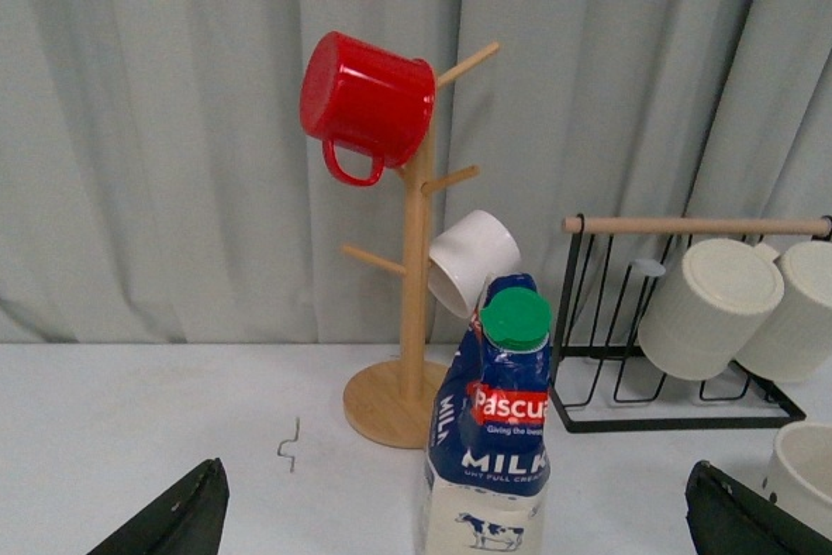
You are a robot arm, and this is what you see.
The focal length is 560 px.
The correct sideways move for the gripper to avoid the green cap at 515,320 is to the left.
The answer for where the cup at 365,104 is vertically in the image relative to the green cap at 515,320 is up.
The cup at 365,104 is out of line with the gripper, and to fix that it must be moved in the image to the right.
